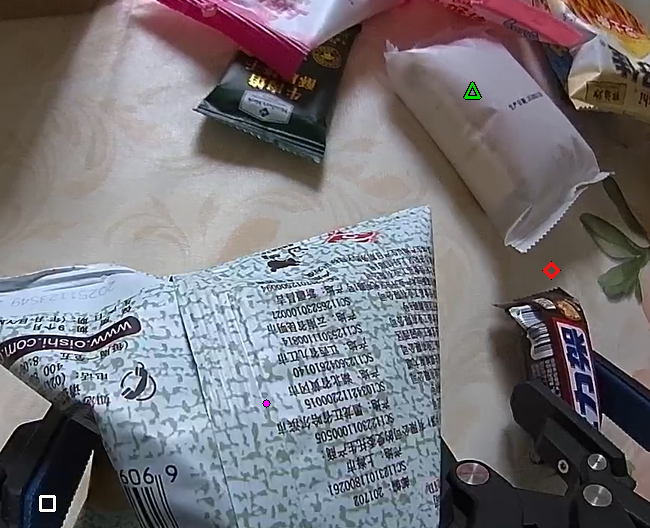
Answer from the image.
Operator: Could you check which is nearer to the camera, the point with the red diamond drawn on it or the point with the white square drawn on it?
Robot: point with the white square drawn on it
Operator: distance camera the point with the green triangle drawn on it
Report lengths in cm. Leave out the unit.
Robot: 16.8
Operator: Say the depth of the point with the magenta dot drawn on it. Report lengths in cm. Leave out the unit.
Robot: 6.6
